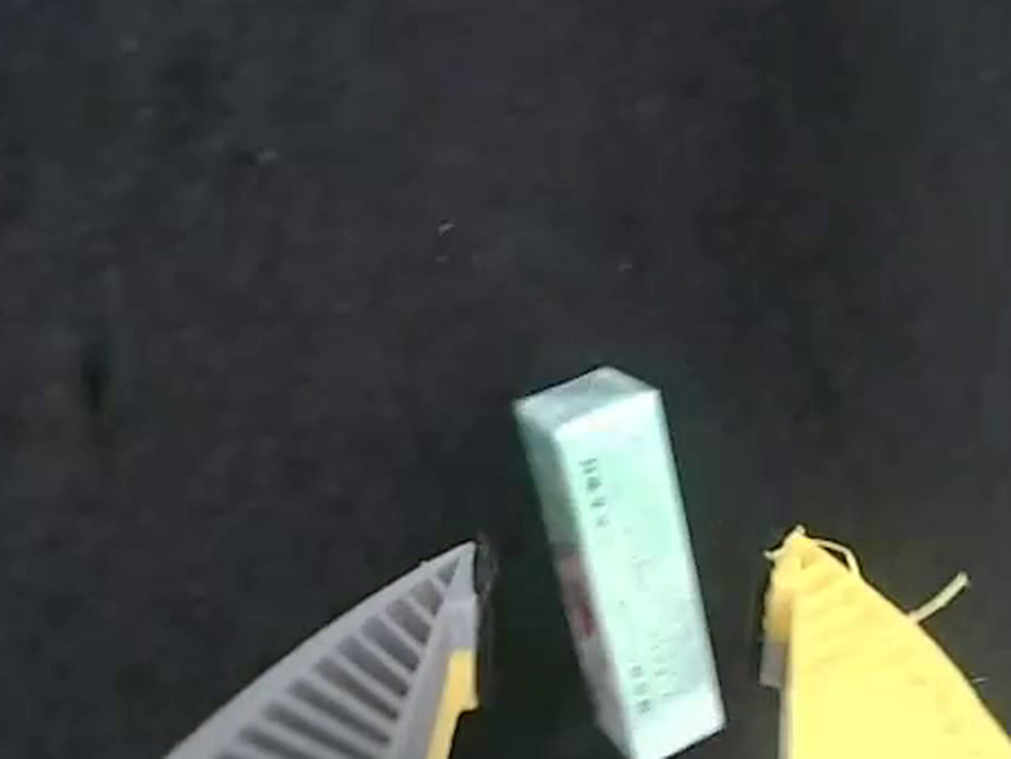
From the camera, how far is the pale green eraser (cm)?

15.4 centimetres

Guess the length of the pale green eraser. Use cm.

6.4 centimetres

